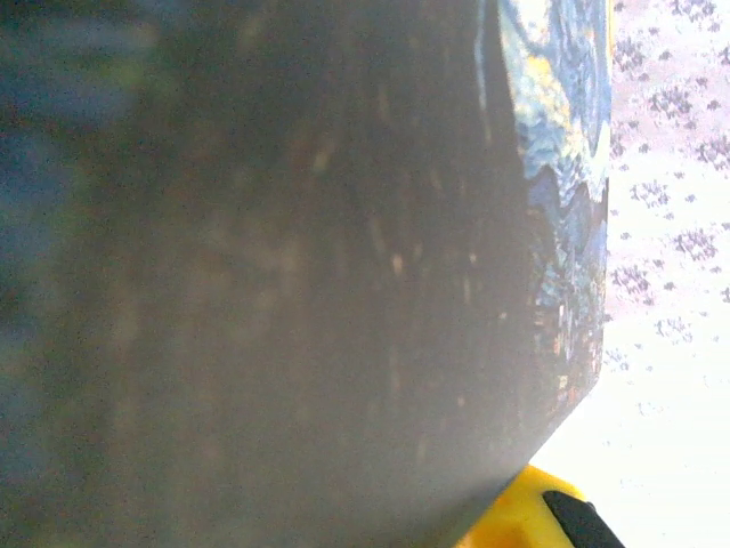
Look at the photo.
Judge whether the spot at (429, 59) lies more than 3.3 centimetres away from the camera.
yes
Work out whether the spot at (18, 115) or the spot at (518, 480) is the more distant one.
spot at (518, 480)
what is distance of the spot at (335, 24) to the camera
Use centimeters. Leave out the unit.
4.6
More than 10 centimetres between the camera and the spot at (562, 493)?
no
